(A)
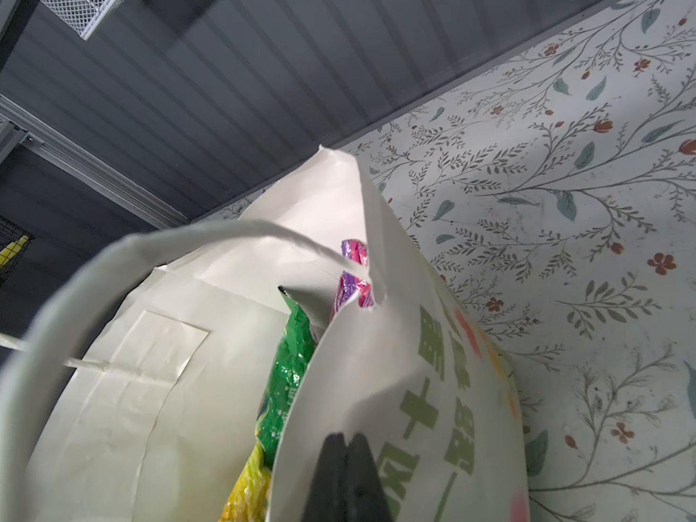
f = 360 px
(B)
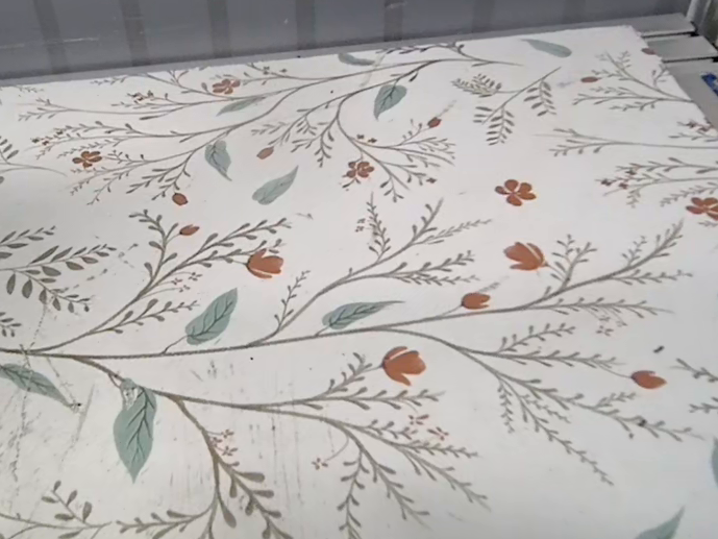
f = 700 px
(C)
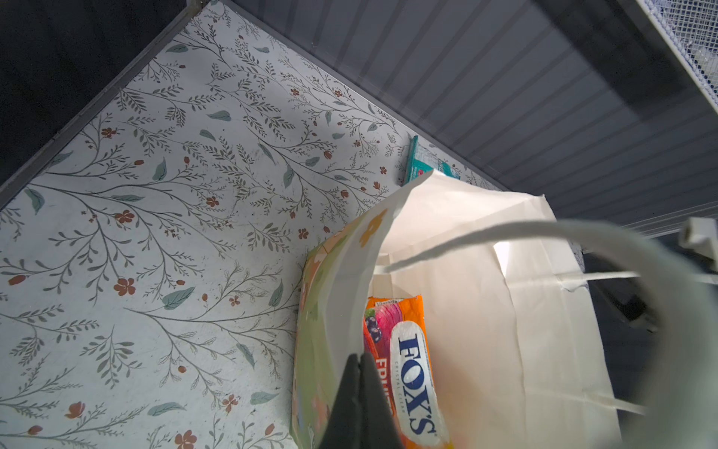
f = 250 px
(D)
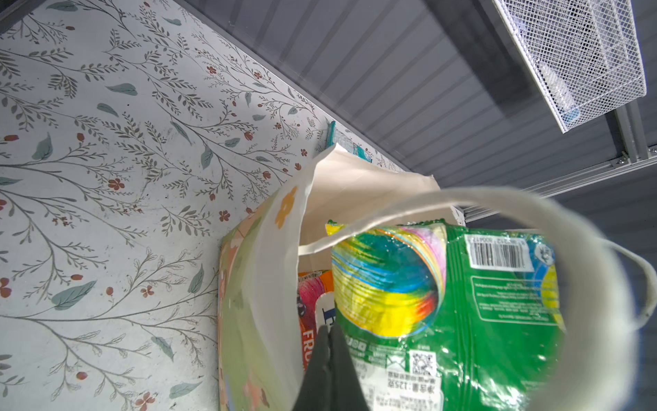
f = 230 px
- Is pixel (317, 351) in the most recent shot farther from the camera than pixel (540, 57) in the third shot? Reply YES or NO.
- NO
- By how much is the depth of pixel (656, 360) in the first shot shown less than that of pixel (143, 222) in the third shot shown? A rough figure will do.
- 41 mm
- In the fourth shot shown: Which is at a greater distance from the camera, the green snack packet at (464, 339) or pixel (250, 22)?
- pixel (250, 22)
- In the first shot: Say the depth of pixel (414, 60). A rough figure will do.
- approximately 544 mm
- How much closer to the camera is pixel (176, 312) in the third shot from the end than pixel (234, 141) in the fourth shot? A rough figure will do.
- 124 mm
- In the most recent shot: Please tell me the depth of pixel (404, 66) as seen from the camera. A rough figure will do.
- approximately 518 mm
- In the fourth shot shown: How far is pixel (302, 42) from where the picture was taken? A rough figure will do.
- approximately 501 mm
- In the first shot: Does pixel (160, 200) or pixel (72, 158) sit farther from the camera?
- pixel (160, 200)
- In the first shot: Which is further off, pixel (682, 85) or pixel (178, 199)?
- pixel (178, 199)
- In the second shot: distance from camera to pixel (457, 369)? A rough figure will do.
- approximately 262 mm
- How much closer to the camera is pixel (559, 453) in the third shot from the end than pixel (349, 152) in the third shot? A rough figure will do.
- 239 mm
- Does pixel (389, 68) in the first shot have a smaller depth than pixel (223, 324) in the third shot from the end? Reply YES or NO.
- NO
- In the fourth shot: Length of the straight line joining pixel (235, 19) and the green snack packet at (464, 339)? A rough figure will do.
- approximately 611 mm
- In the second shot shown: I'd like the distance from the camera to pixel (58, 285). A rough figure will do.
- approximately 287 mm
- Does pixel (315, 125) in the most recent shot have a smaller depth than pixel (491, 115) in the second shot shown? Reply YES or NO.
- NO
